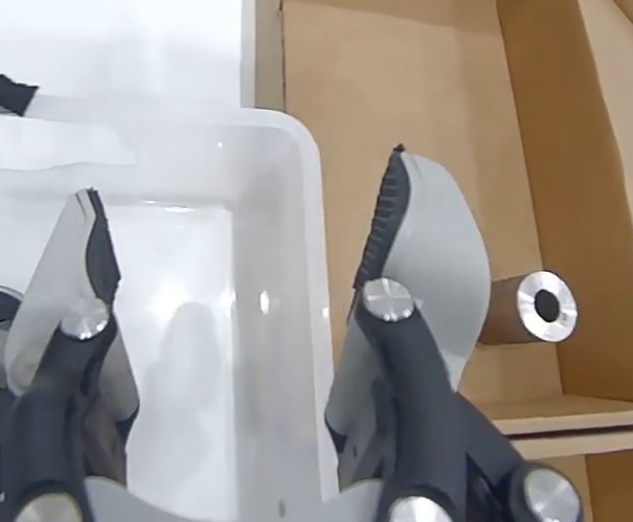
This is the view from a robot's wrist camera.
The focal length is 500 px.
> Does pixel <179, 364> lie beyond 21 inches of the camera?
no
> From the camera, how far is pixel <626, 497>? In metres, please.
0.323 metres
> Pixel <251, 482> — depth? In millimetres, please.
268 millimetres
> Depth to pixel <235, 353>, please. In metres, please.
0.279 metres
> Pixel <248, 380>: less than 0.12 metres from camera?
no
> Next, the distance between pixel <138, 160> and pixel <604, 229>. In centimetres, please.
28.2 centimetres
